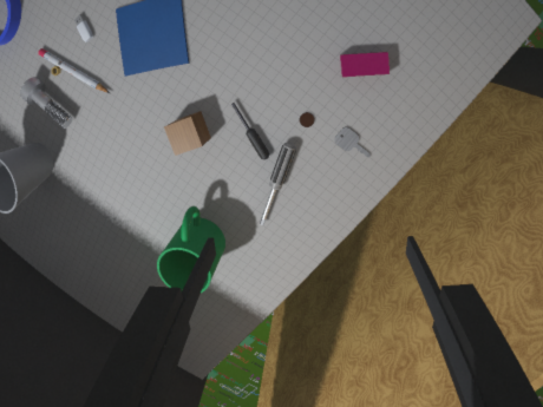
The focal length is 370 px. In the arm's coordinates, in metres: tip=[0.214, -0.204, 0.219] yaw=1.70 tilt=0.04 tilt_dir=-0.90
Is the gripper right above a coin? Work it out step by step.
Coin: pixel (307, 119)
Going straight down, the gripper lands at: (318, 123)
Gap right in the image ≈ -0.013 m
Gap up in the image ≈ 0.005 m
Image right, in the arm's axes = (cos(yaw), sin(yaw)) = (cos(1.70), sin(1.70)) = (-0.129, 0.992)
Image up, in the arm's axes = (-sin(yaw), cos(yaw)) = (-0.992, -0.129)
Move = gap right × image right + gap up × image up = -0.013 × (-0.129, 0.992) + 0.005 × (-0.992, -0.129) = (-0.003, -0.014) m
Goal = tip + move = (0.214, -0.204) + (-0.003, -0.014) = (0.211, -0.218) m
Length of the move = √((-0.003)² + (-0.014)²) = 0.014 m
Lined up (within 0.02 m)? 0.014 < 0.02, so yes
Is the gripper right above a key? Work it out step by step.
Key: pixel (349, 140)
Going straight down, the gripper lands at: (318, 123)
Gap right in the image ≈ 0.038 m
Gap up in the image ≈ -0.022 m
Image right, in the arm's axes = (cos(yaw), sin(yaw)) = (cos(1.70), sin(1.70)) = (-0.129, 0.992)
Image up, in the arm's axes = (-sin(yaw), cos(yaw)) = (-0.992, -0.129)
Move = gap right × image right + gap up × image up = 0.038 × (-0.129, 0.992) + (-0.022) × (-0.992, -0.129) = (0.017, 0.041) m
Goal = tip + move = (0.214, -0.204) + (0.017, 0.041) = (0.231, -0.163) m
Length of the move = √(0.017² + 0.041²) = 0.044 m
Lined up (within 0.02 m)? 0.044 ≥ 0.02, so no
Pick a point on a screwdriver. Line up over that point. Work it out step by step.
Screwdriver: pixel (279, 174)
Going straight down, the gripper lands at: (318, 123)
Gap right in the image ≈ -0.049 m
Gap up in the image ≈ -0.060 m
Image right, in the arm's axes = (cos(yaw), sin(yaw)) = (cos(1.70), sin(1.70)) = (-0.129, 0.992)
Image up, in the arm's axes = (-sin(yaw), cos(yaw)) = (-0.992, -0.129)
Move = gap right × image right + gap up × image up = -0.049 × (-0.129, 0.992) + (-0.060) × (-0.992, -0.129) = (0.066, -0.041) m
Goal = tip + move = (0.214, -0.204) + (0.066, -0.041) = (0.280, -0.245) m
Length of the move = √(0.066² + (-0.041)²) = 0.078 m
Lined up to begin with (within 0.02 m)? 0.078 ≥ 0.02, so no
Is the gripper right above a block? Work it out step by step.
Block: pixel (365, 64)
Going straight down, the gripper lands at: (318, 123)
Gap right in the image ≈ 0.053 m
Gap up in the image ≈ 0.074 m
Image right, in the arm's axes = (cos(yaw), sin(yaw)) = (cos(1.70), sin(1.70)) = (-0.129, 0.992)
Image up, in the arm's axes = (-sin(yaw), cos(yaw)) = (-0.992, -0.129)
Move = gap right × image right + gap up × image up = 0.053 × (-0.129, 0.992) + 0.074 × (-0.992, -0.129) = (-0.080, 0.043) m
Goal = tip + move = (0.214, -0.204) + (-0.080, 0.043) = (0.134, -0.161) m
Length of the move = √((-0.080)² + 0.043²) = 0.091 m
Lined up (within 0.02 m)? 0.091 ≥ 0.02, so no
